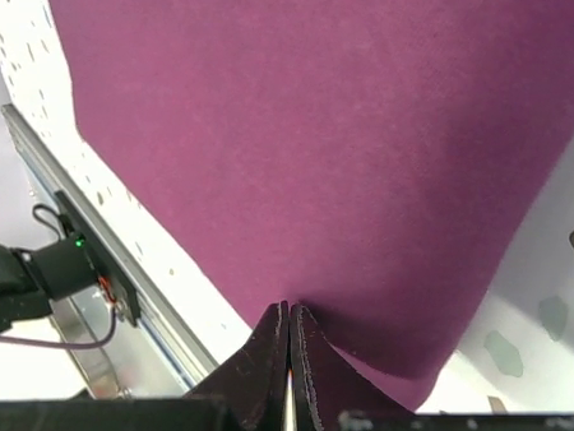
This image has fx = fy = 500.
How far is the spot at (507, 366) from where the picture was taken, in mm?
Approx. 148 mm.

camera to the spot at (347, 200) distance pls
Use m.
Approx. 0.123 m.

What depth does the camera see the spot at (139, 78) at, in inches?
Approx. 7.3 in.

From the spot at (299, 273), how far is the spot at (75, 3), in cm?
Approx. 14.6 cm.

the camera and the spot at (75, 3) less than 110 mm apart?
Nope.

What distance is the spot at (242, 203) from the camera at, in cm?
Approx. 16.0 cm.

